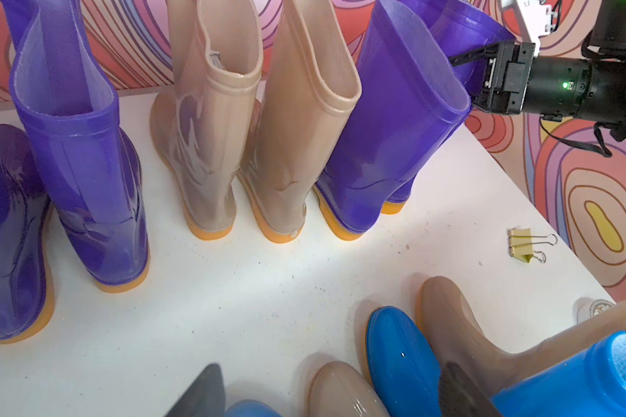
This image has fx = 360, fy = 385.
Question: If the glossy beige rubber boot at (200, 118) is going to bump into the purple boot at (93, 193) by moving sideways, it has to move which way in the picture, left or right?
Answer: left

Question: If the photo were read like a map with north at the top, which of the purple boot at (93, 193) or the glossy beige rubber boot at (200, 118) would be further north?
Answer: the glossy beige rubber boot

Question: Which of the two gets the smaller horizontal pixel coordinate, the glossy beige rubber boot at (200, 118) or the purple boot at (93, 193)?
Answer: the purple boot

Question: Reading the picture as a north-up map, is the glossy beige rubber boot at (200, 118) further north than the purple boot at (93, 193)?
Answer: yes

